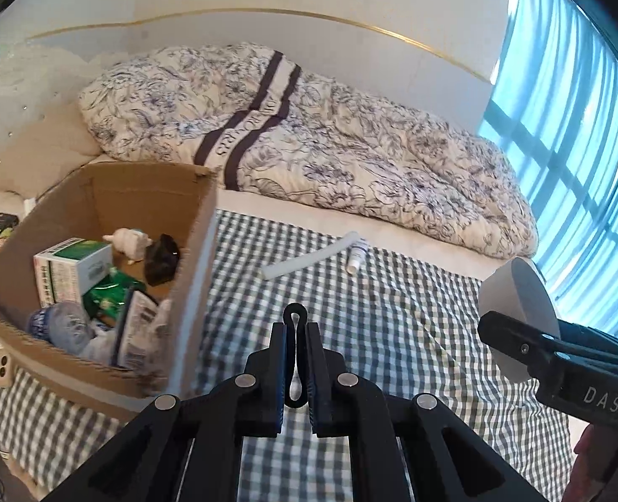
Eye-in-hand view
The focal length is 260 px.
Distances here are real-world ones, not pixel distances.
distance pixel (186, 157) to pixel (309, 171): 30.0 cm
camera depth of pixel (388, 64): 95.0 cm
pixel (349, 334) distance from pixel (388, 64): 121.4 cm
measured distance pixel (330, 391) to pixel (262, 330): 24.6 cm
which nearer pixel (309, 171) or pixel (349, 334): pixel (349, 334)
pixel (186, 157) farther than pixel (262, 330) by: 24.4 cm
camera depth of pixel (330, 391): 7.3 cm
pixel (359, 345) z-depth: 32.3 cm
